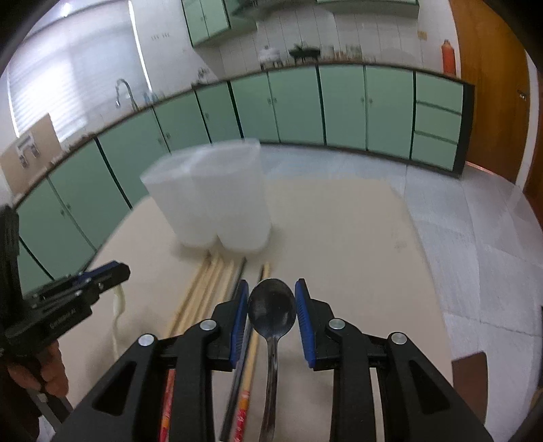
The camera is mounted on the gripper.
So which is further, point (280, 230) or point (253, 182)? point (280, 230)
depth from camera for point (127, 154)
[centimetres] 116.5 cm
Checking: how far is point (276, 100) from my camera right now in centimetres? 160.7 cm
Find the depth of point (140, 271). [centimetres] 28.3 cm
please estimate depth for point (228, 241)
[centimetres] 26.1 cm
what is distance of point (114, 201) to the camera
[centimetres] 120.0 cm
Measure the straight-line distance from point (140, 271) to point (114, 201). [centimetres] 134.4 cm
